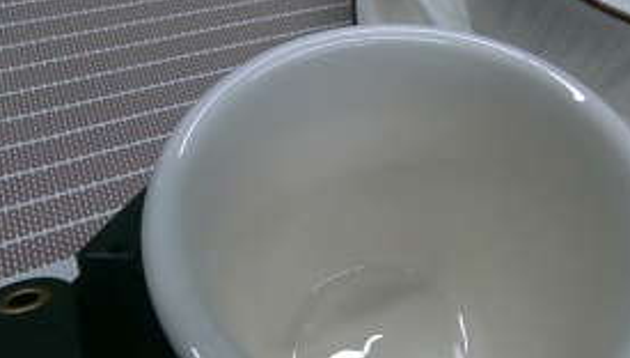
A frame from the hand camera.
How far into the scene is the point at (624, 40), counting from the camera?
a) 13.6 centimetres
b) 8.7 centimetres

a) 13.6 centimetres

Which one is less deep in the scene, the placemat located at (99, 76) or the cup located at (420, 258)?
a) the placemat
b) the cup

b) the cup

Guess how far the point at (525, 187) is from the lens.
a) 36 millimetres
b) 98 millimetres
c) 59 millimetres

b) 98 millimetres

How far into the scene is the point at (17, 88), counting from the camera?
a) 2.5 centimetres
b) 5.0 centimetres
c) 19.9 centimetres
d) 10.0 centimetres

c) 19.9 centimetres

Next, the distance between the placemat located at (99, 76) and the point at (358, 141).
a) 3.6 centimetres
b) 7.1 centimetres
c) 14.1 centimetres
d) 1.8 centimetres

c) 14.1 centimetres

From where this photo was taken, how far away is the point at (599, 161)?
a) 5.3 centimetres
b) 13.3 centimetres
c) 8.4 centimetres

c) 8.4 centimetres

